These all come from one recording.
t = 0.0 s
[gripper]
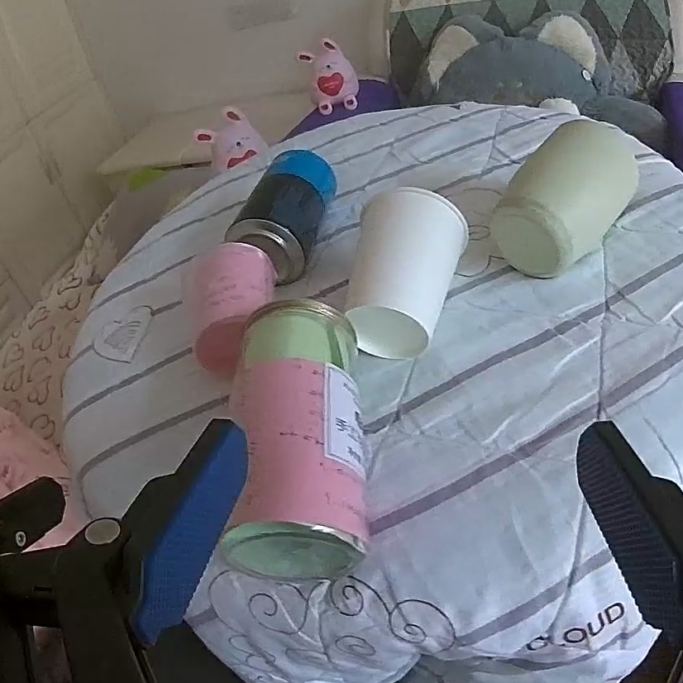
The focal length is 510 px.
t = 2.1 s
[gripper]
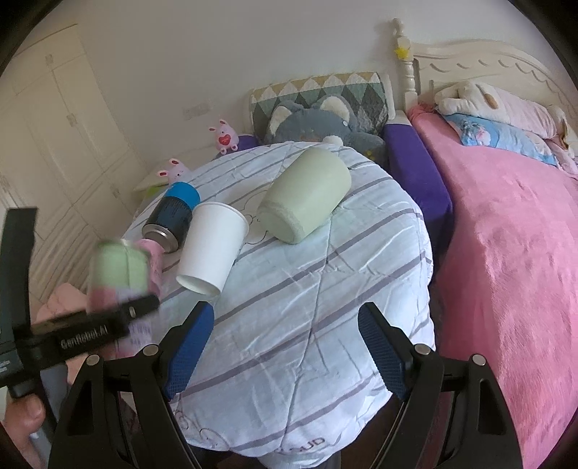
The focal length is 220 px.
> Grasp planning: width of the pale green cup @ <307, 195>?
3 inches.
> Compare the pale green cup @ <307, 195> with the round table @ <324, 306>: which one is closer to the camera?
The round table.
